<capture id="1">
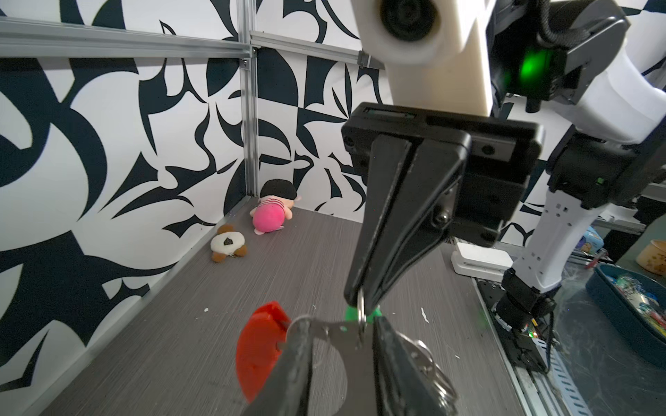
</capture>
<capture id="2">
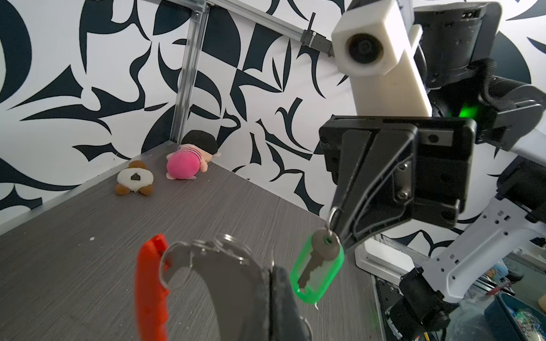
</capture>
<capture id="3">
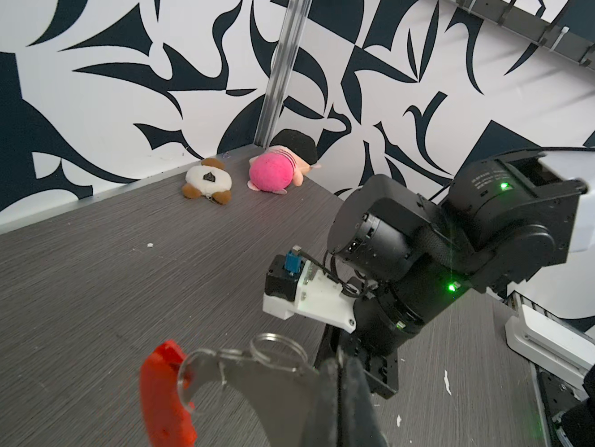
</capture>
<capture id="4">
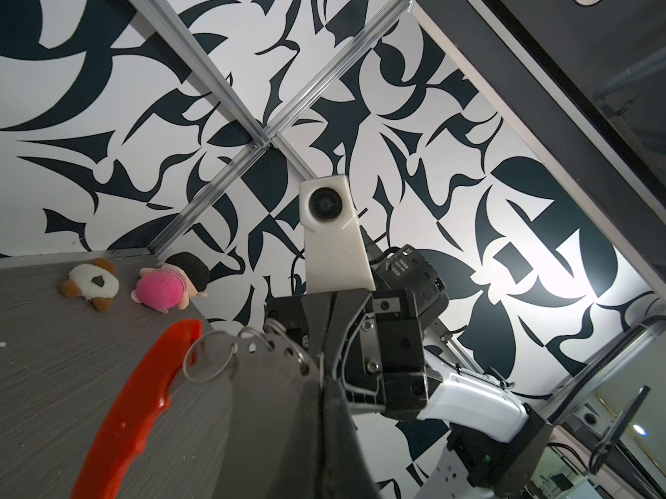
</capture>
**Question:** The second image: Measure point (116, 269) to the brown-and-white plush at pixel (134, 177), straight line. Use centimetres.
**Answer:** Somewhere around 21 cm.

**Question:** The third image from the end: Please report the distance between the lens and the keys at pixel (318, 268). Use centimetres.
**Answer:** 13 cm, roughly.

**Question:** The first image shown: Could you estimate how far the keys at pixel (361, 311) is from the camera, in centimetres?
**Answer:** The depth is 10 cm.

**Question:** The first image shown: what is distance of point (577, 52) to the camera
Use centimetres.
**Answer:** That's 15 cm.

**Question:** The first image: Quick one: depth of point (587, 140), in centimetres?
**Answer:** I'd say 33 cm.

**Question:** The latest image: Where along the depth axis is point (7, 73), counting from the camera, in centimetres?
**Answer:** Roughly 27 cm from the viewpoint.

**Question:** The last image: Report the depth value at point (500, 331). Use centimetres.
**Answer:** Its depth is about 79 cm.

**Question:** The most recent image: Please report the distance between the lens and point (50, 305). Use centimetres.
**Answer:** I'd say 42 cm.

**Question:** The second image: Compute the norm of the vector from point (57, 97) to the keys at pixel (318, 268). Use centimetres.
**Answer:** The distance is about 54 cm.

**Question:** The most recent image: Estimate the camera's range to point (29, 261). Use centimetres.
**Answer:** Around 45 cm.

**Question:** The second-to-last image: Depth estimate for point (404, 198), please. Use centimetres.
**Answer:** It's roughly 21 cm from the lens.

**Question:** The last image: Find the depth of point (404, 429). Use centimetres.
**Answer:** Estimated at 81 cm.

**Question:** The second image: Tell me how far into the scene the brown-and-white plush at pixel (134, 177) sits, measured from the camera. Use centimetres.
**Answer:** It's 54 cm away.

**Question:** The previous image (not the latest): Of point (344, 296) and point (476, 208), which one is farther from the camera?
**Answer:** Probably point (344, 296).

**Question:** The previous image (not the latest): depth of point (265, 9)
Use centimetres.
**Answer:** It's roughly 61 cm from the lens.

